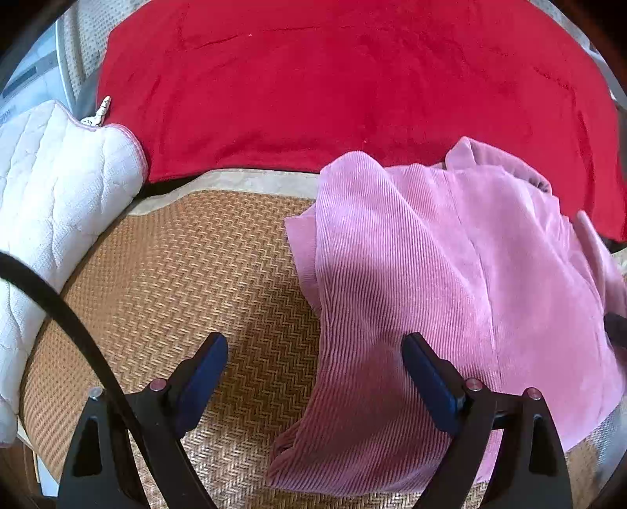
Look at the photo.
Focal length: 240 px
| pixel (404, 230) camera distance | 6.2 in |
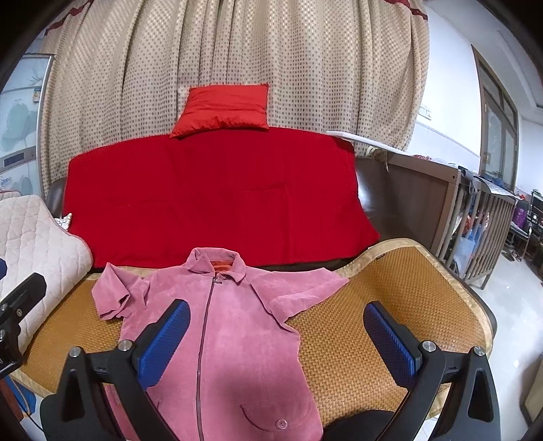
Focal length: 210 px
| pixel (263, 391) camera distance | 11.3 in |
